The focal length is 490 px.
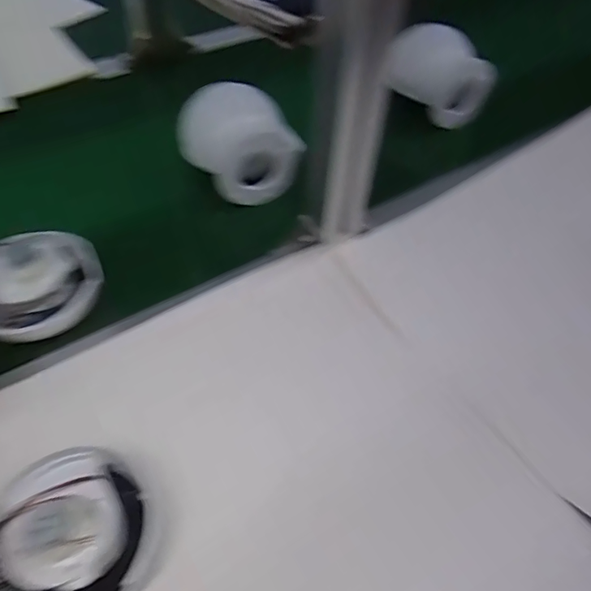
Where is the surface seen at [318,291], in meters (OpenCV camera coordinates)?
(0.021, -0.003, 0.449)

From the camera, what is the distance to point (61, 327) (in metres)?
0.421

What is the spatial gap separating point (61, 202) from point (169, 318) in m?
0.256

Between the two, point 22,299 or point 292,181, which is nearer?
point 22,299

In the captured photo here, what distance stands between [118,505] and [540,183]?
65.0 cm

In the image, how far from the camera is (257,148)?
500mm

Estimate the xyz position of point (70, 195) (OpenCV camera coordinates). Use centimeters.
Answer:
(-27.7, -12.3, 59.9)

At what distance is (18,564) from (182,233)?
403 mm

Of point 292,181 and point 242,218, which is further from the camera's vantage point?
point 242,218

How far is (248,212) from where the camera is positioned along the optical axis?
0.586 m

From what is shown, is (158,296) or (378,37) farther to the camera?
(158,296)

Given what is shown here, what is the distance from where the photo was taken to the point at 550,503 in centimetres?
36.0

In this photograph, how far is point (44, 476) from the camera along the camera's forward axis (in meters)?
0.329

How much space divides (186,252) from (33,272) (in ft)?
0.733

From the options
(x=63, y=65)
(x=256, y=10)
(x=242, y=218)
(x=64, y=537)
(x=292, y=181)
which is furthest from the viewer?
(x=256, y=10)

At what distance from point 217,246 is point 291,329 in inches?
7.76

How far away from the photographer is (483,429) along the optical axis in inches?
15.27

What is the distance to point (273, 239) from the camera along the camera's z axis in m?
0.582

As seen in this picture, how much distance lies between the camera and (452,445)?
0.398 meters

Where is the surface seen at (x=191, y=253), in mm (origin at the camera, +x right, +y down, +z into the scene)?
(-130, -53, 612)

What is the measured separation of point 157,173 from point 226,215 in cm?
10.6

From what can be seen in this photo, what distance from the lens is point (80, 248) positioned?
44.8 cm

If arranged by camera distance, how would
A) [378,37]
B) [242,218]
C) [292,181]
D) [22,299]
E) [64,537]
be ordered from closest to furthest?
[64,537] < [378,37] < [22,299] < [292,181] < [242,218]
